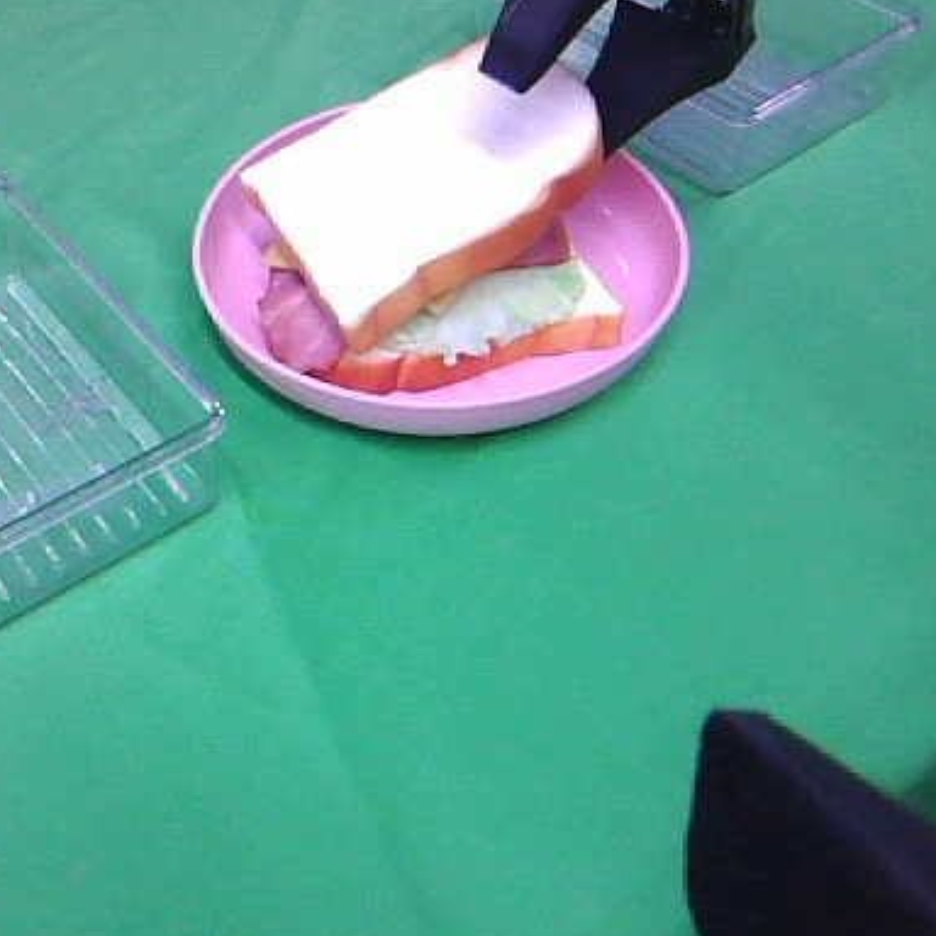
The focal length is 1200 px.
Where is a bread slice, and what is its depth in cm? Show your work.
Pixel: (435, 179)
Edges: (299, 263), (586, 89)
Size in the image = sqrt((586 - 299)**2 + (263 - 89)**2) = 336 px
Physical size ~ 13.3 cm
Distance from the camera = focal length * physical size / size in the image = 1200 * 13.3 / 336 = 47.5 cm
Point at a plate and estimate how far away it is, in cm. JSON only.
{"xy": [625, 227], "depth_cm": 53.5}
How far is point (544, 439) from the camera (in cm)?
47.8
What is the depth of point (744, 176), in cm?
57.4
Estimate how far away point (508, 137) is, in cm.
47.8
